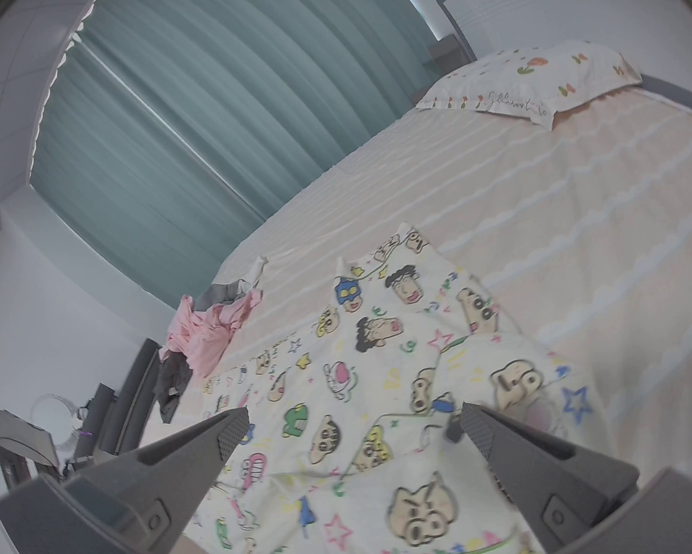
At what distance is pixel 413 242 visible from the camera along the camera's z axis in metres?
0.305

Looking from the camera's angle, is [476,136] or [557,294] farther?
[476,136]

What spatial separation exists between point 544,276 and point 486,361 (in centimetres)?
10.7

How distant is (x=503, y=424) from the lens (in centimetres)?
5.7

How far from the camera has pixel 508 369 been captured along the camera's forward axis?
0.432 feet

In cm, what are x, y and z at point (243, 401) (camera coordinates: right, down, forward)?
(-17.6, 20.8, 32.8)

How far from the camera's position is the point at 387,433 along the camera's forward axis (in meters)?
0.162

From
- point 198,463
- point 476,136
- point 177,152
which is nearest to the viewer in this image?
point 198,463

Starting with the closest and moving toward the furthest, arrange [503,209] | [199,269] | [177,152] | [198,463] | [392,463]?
[198,463] < [392,463] < [503,209] < [177,152] < [199,269]

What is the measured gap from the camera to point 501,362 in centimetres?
13.9

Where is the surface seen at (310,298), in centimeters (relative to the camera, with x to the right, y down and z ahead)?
(-6.3, 3.8, 40.3)

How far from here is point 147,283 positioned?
194.7 cm

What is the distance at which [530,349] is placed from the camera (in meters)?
0.130

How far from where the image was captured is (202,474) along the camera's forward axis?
4.8 centimetres

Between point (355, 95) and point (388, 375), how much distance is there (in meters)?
1.542

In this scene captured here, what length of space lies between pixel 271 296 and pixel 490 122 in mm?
666

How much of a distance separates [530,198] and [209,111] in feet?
5.713

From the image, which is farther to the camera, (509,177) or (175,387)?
(175,387)

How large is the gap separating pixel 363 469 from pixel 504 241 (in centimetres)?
27.2

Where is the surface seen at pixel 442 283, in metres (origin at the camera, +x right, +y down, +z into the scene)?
(0.102, 0.006, 0.225)

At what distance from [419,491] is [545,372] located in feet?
0.370

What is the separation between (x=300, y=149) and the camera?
1.364 meters

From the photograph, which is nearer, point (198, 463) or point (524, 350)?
point (198, 463)
